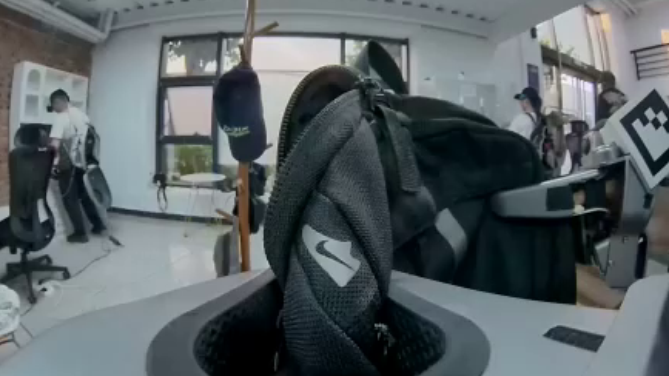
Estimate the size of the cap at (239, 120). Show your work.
True span ~ 27.3 cm
Edges: (233, 69), (245, 162)
Span in the image = sqrt((245 - 233)**2 + (162 - 69)**2) = 94 px
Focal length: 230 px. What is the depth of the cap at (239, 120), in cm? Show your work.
Distance from the camera = focal length * true span / span in the image = 230 * 27.3 / 94 = 66.8 cm
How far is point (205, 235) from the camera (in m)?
2.403
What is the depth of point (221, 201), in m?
2.759
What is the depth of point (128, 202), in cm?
276.4
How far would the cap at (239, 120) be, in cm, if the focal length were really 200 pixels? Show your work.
Distance from the camera = focal length * true span / span in the image = 200 * 27.3 / 94 = 58.1 cm
